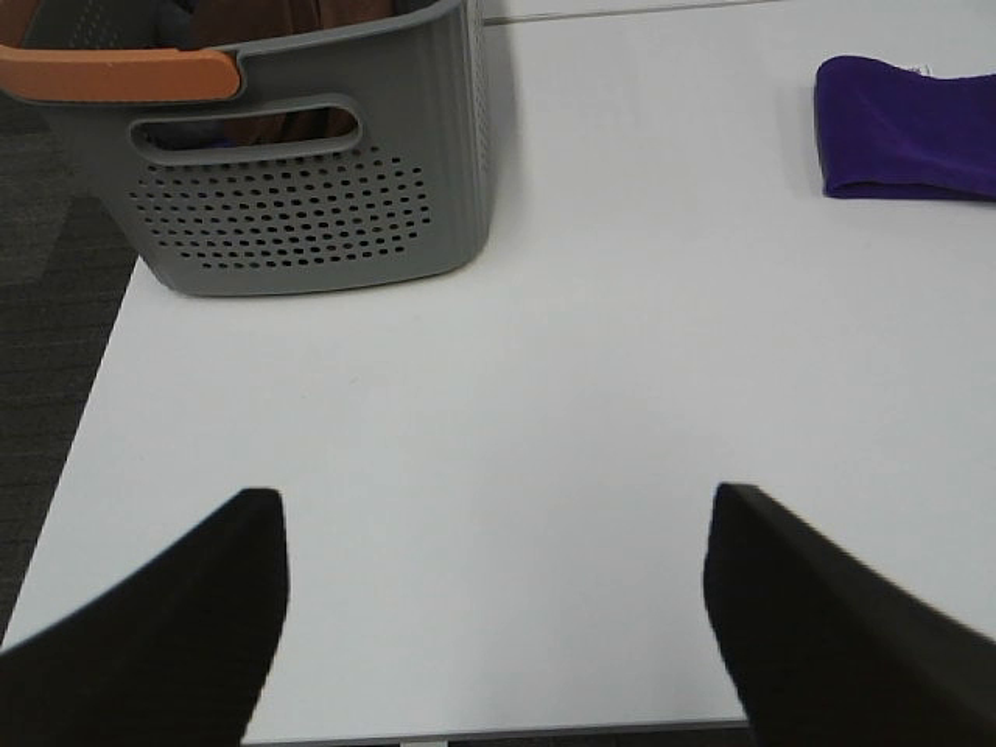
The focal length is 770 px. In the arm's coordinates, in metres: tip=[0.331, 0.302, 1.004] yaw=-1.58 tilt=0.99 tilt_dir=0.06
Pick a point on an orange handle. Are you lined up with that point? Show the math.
Orange handle: at (117, 70)
Going straight down, the gripper lands: below the picture
Error right in the picture: about -0.180 m
Error up in the picture: about 0.263 m
Picture right, in the arm's axes = (cos(yaw), sin(yaw)) = (cos(-1.58), sin(-1.58)) = (-0.009, -1.000)
Picture up, in the arm's axes = (-sin(yaw), cos(yaw)) = (1.000, -0.009)
Move = error right * picture right + error up * picture up = -0.180 * (-0.009, -1.000) + 0.263 * (1.000, -0.009) = (0.265, 0.178) m
Target = tip + move = (0.331, 0.302) + (0.265, 0.178) = (0.596, 0.480) m
Length of the move = sqrt(0.265^2 + 0.178^2) = 0.319 m
Lined up (within 0.02 m)? 0.319 >= 0.02, so no
